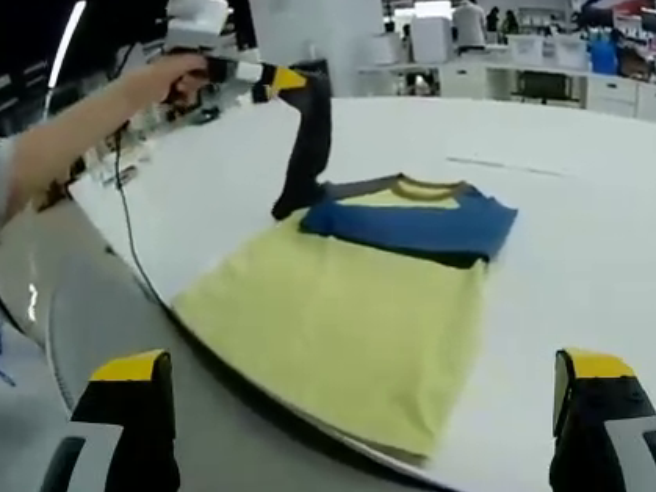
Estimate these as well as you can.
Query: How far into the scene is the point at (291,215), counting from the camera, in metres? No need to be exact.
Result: The depth is 0.55m.
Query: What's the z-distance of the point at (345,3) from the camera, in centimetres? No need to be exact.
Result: Approximately 257cm.
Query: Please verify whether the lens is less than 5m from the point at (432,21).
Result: Yes.
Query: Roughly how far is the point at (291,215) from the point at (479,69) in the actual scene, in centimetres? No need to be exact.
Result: approx 227cm
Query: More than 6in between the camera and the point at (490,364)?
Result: Yes.
